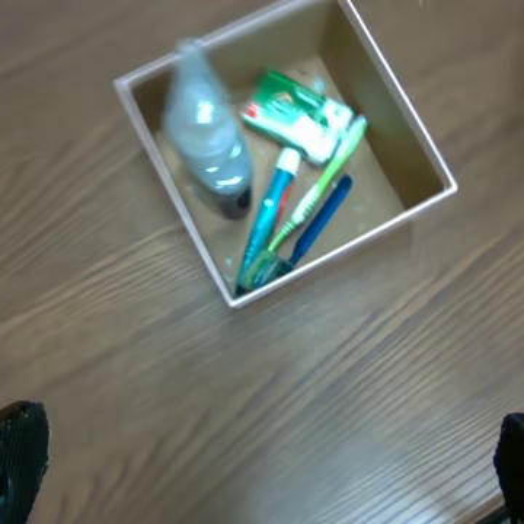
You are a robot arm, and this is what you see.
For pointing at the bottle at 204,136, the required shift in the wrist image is up.
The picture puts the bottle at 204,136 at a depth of 30.8cm.
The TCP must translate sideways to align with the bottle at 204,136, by 4.2cm to the left.
